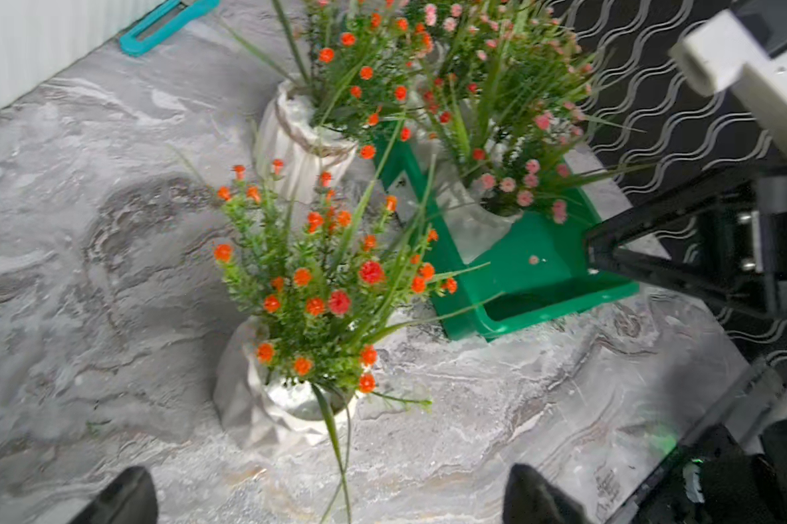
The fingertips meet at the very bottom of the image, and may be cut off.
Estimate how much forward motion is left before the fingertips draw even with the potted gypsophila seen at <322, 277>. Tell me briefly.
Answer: 11.6 centimetres forward.
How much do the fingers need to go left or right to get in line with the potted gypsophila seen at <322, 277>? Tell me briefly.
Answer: 0.5 centimetres left or so.
